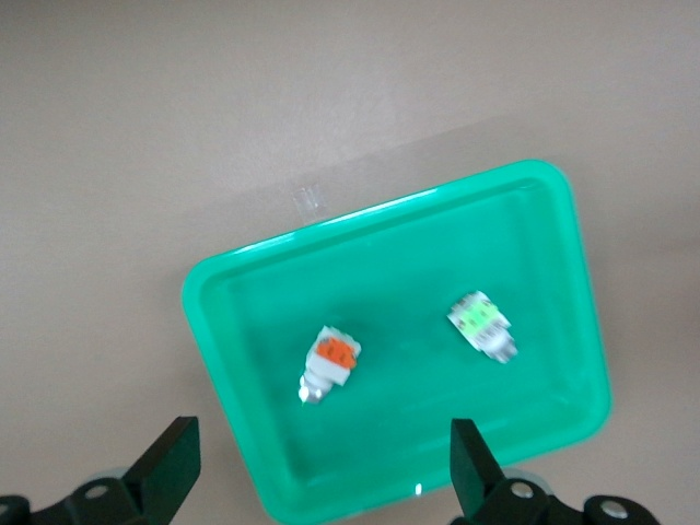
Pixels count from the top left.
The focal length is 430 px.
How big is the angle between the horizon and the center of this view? 80 degrees
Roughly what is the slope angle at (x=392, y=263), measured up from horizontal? 1 degree
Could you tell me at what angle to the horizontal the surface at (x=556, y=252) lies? 69 degrees
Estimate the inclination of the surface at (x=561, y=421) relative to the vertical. 28 degrees
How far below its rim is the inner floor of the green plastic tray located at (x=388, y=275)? 2.9cm
